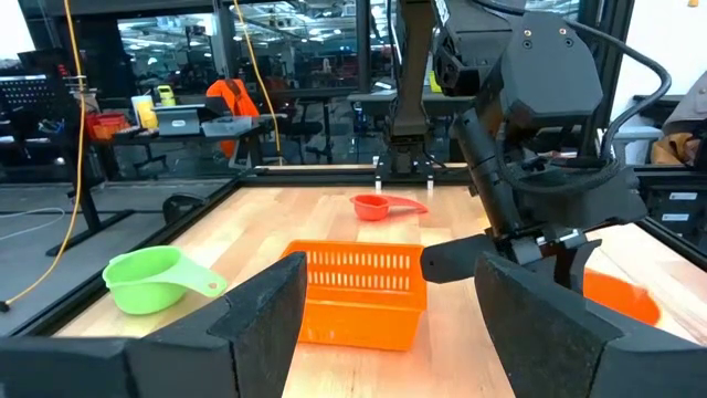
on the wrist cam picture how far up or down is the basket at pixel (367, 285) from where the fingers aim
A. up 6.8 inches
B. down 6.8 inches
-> B
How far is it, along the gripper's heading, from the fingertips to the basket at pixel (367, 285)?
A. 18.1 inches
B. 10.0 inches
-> B
